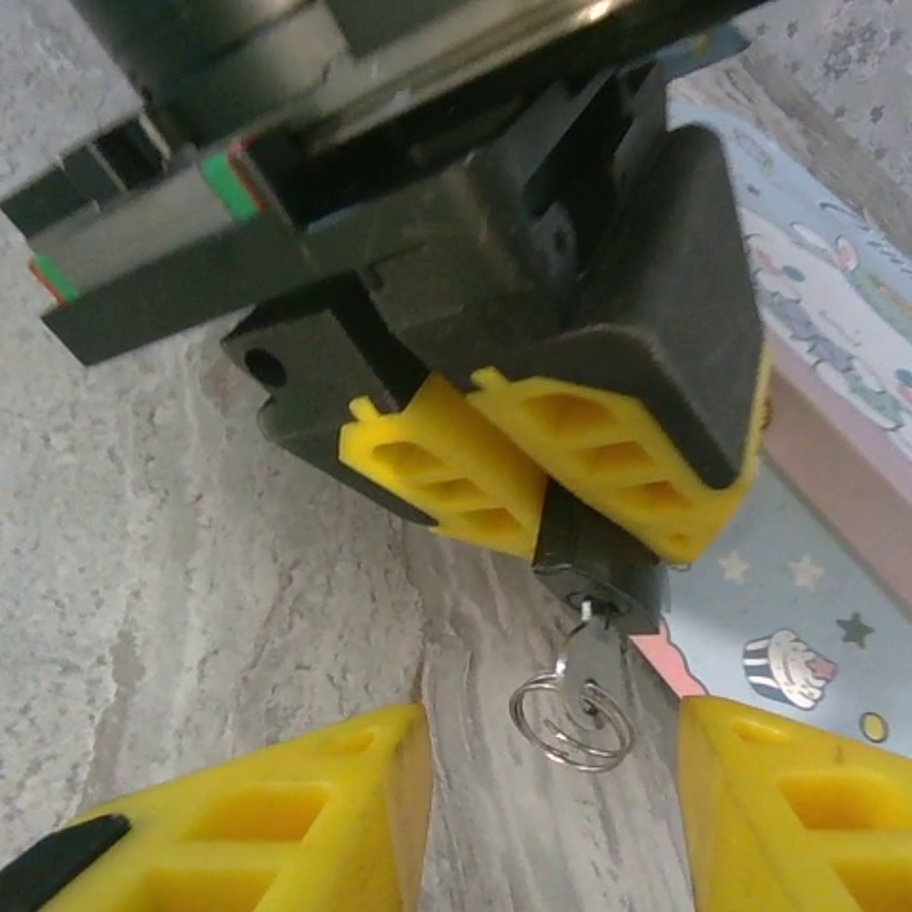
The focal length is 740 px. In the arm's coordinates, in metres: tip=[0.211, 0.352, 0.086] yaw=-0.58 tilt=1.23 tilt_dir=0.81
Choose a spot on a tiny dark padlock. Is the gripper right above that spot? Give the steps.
Tiny dark padlock: at (593, 555)
Going straight down, the gripper lands at: (398, 867)
Offset right in the image ≈ 0.009 m
Offset up in the image ≈ 0.032 m
Image right, in the arm's axes = (cos(yaw), sin(yaw)) = (cos(-0.58), sin(-0.58)) = (0.836, -0.548)
Image up, in the arm's axes = (-sin(yaw), cos(yaw)) = (0.548, 0.836)
Move = offset right × image right + offset up × image up = 0.009 × (0.836, -0.548) + 0.032 × (0.548, 0.836) = (0.025, 0.022) m
Goal = tip + move = (0.211, 0.352) + (0.025, 0.022) = (0.236, 0.374) m
Distance to move = √(0.025² + 0.022²) = 0.033 m
Lined up (within 0.02 m)? 0.033 ≥ 0.02, so no
